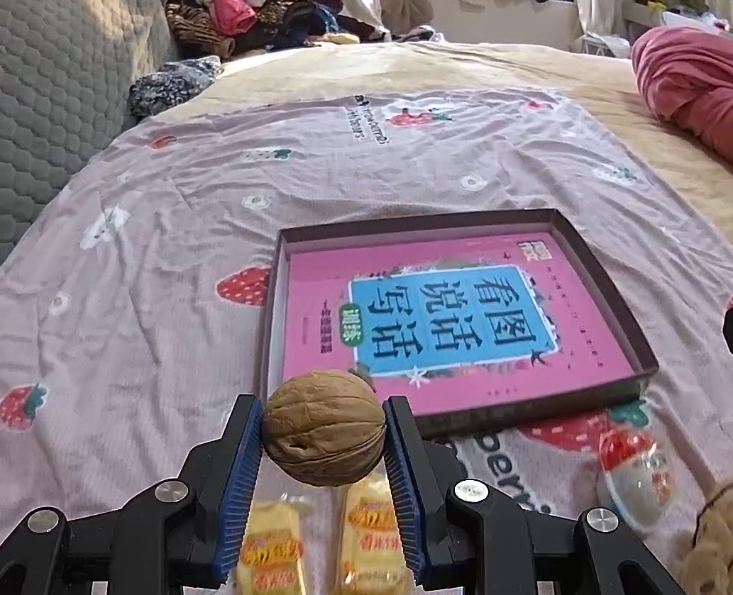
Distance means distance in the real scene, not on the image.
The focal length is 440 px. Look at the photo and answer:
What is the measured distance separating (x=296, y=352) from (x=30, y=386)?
25.7 cm

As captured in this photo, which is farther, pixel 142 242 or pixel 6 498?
pixel 142 242

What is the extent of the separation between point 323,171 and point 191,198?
0.185 m

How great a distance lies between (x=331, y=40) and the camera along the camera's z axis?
1.653m

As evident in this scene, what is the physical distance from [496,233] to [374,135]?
31.1 centimetres

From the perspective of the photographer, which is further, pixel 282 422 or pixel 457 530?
pixel 282 422

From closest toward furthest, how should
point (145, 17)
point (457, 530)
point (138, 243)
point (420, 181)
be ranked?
point (457, 530), point (138, 243), point (420, 181), point (145, 17)

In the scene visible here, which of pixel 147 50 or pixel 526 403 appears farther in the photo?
pixel 147 50

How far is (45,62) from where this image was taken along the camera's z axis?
0.646 metres

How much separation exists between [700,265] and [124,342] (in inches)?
24.51

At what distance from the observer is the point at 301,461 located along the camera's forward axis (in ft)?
0.340

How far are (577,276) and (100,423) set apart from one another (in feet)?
1.486

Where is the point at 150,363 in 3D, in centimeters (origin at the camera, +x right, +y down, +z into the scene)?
(-18.6, 5.8, 34.5)

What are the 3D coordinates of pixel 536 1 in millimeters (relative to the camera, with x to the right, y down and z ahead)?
(1153, -1901, 2221)

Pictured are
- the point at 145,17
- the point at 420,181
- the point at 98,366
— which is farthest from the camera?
the point at 145,17

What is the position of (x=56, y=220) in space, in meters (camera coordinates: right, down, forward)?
(-0.449, -0.113, 0.516)

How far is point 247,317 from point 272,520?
0.207m

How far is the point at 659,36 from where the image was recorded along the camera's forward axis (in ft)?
2.245

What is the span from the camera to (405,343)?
0.359 metres

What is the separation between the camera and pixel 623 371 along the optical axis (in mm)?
315

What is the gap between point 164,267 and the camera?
44.6 centimetres

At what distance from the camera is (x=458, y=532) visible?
0.074m

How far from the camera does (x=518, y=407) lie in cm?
28.3
